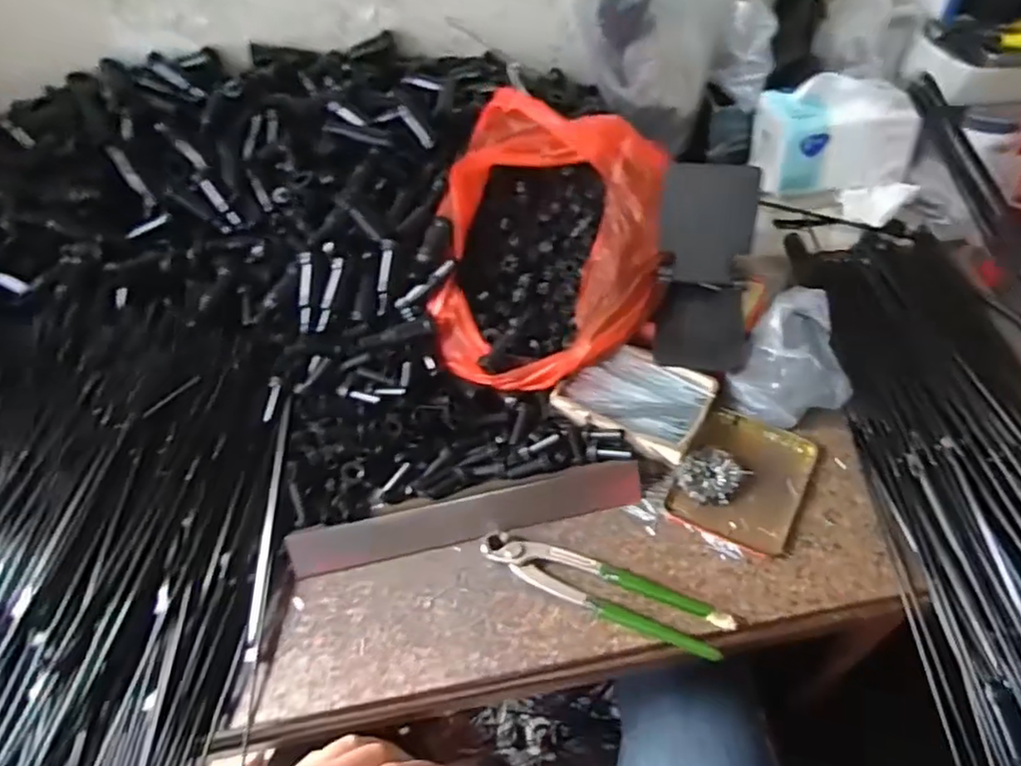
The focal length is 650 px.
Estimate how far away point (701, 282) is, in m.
0.524
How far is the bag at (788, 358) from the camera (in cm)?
58.5
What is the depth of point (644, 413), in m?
0.567
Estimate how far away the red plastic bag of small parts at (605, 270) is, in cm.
58.2
